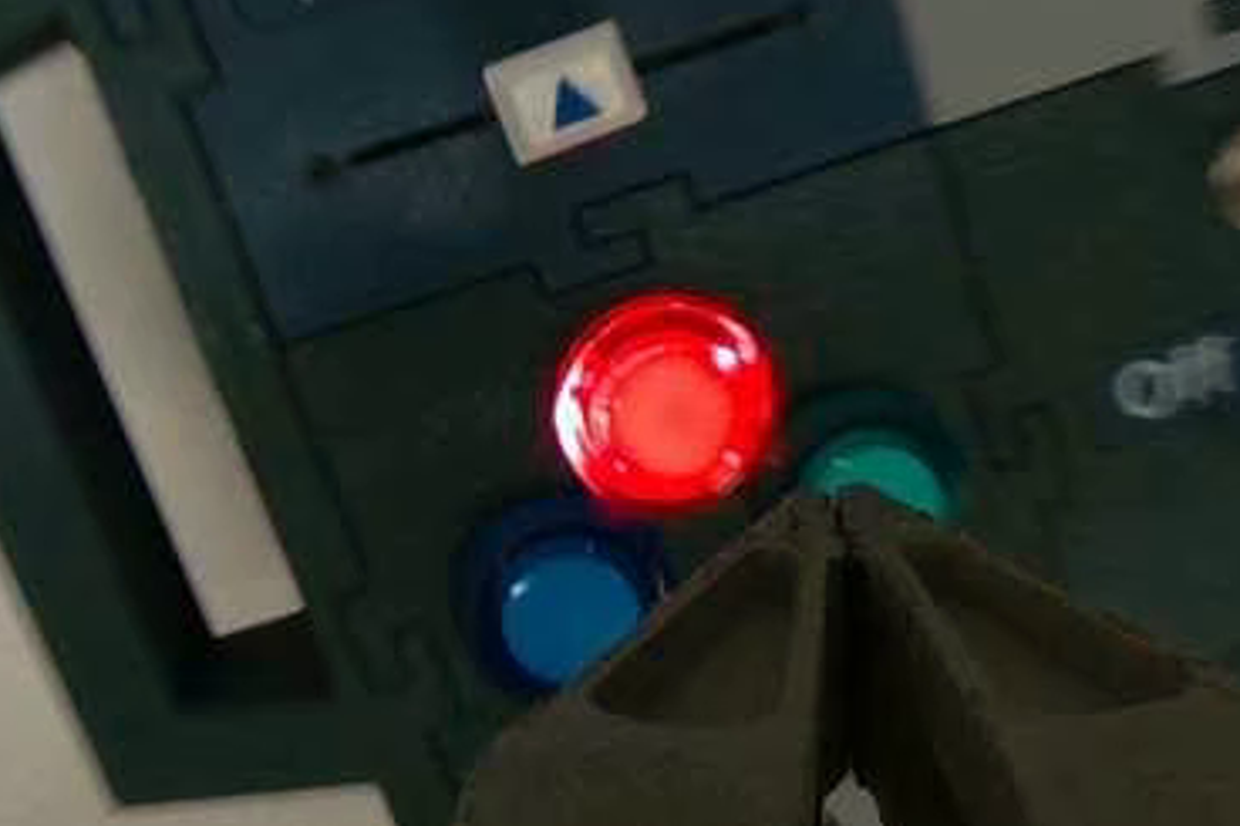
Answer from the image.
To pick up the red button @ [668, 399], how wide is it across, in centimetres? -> around 3.2 centimetres
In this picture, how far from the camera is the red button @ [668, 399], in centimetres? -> around 20.7 centimetres
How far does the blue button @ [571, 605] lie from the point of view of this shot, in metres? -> around 0.209 metres
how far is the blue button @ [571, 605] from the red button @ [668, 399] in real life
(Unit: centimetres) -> around 3.3 centimetres
